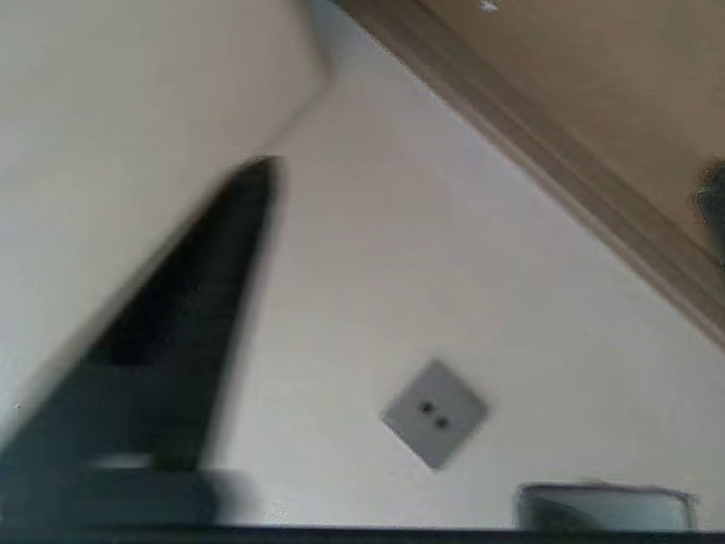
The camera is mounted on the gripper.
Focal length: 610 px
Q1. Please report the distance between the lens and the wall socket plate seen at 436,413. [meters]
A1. 0.68

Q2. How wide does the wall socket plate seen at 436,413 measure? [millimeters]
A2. 86

